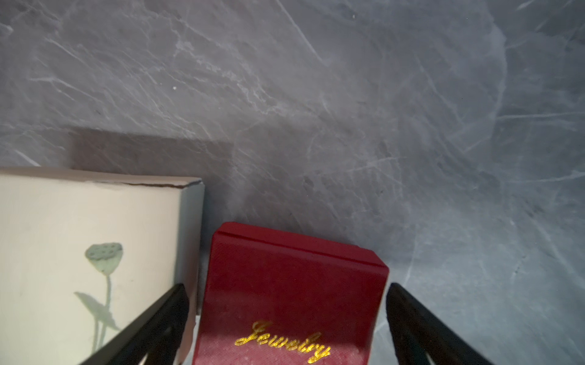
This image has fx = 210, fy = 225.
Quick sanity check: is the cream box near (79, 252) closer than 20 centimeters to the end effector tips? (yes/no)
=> Yes
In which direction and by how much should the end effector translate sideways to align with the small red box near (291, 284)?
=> Seen from the wrist camera, the small red box near (291, 284) is offset from the fingertips by 0.2 centimeters to the right.
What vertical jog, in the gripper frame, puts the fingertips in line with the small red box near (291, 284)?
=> In the gripper frame, the vertical correction needed to align with the small red box near (291, 284) is 0.6 centimeters up.
